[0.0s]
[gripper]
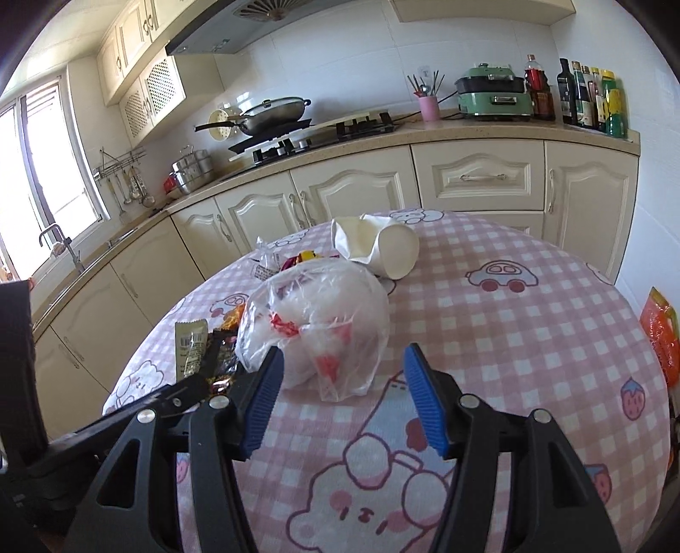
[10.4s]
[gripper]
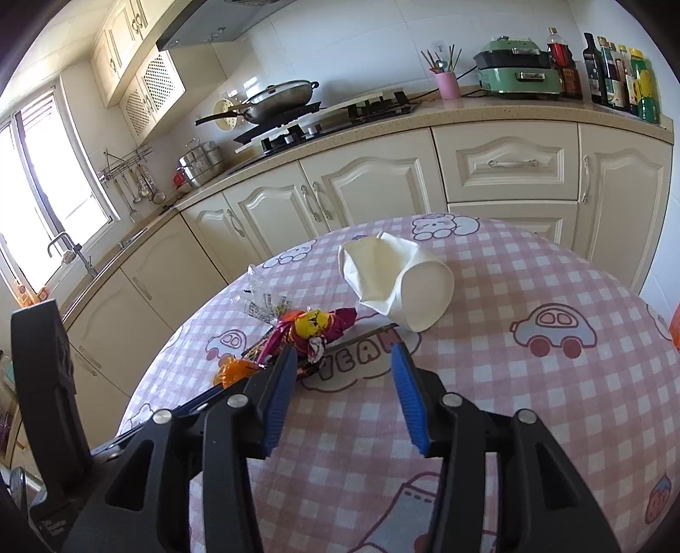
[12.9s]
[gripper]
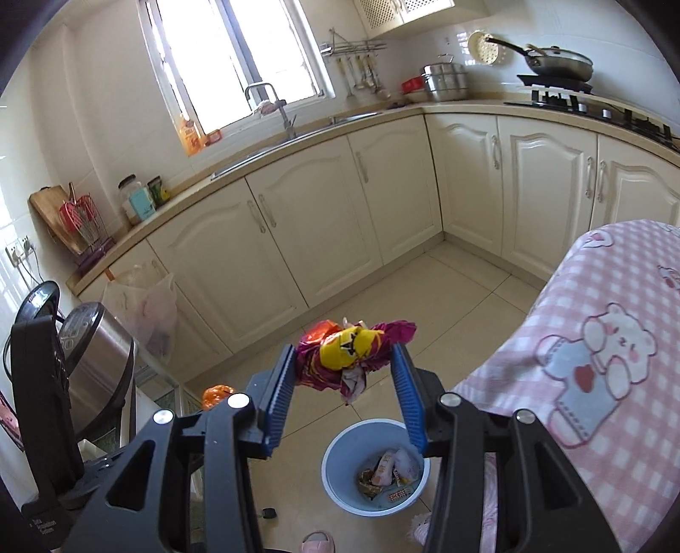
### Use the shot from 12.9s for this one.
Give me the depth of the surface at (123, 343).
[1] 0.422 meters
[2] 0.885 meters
1

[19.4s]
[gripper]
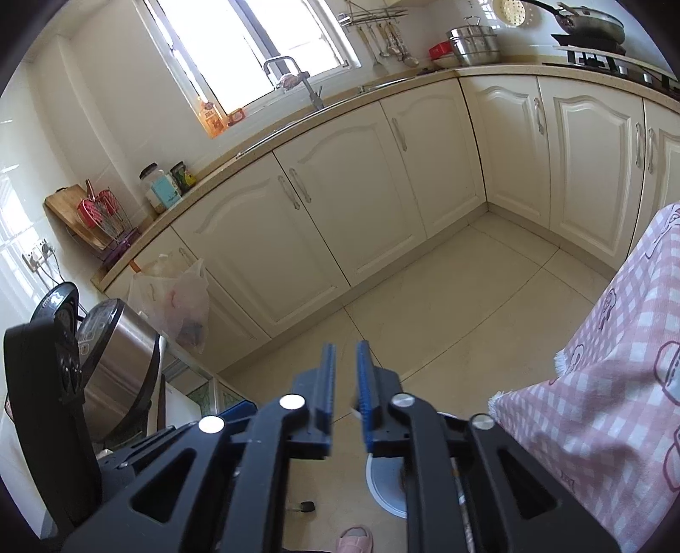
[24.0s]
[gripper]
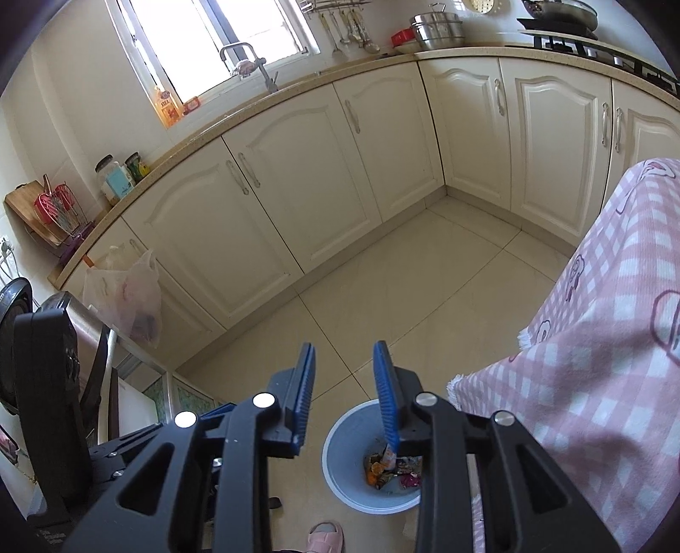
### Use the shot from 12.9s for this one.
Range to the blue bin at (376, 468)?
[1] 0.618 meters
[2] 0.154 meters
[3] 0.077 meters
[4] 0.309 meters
1

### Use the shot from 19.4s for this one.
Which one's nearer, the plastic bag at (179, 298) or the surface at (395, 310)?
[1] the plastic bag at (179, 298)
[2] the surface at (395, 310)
1

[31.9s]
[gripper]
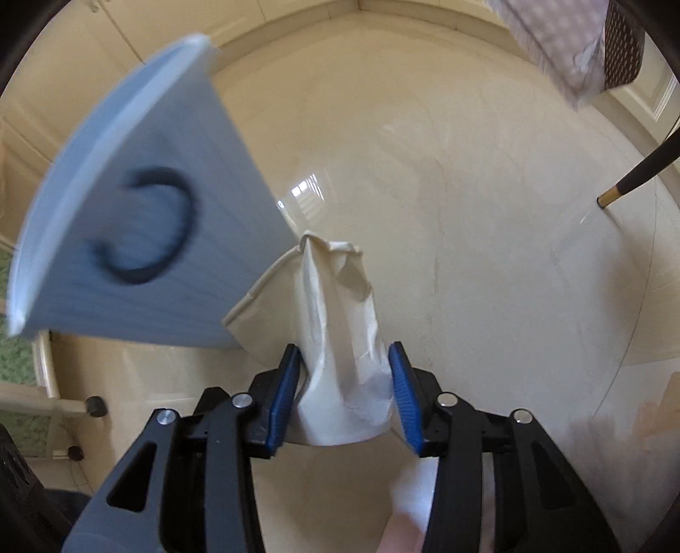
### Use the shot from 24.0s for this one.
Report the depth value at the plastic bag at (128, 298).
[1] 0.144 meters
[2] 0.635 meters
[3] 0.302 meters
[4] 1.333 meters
2

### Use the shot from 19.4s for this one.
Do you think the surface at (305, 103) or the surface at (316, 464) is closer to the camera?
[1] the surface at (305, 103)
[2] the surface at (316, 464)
2

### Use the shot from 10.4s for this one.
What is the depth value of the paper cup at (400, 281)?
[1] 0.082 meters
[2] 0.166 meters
2

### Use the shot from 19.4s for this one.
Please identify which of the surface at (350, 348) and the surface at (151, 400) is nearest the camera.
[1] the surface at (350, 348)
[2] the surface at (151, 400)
2

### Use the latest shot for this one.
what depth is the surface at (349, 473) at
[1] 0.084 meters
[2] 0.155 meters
2

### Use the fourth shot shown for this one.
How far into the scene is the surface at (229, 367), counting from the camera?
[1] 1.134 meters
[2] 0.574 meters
1

